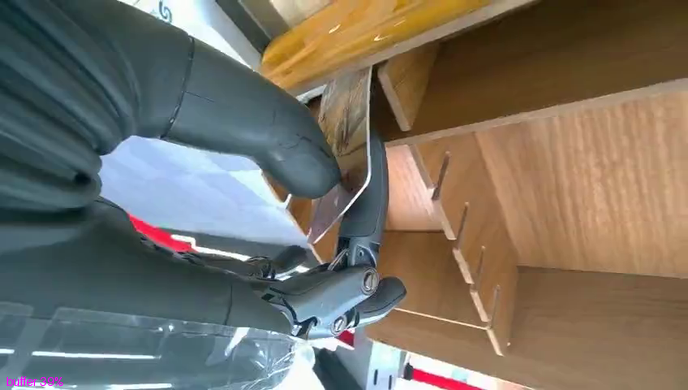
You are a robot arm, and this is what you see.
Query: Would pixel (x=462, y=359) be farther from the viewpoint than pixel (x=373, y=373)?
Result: No.
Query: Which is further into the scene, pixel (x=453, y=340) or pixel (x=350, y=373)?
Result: Pixel (x=350, y=373).
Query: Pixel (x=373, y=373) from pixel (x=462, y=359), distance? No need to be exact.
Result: 1.06m.
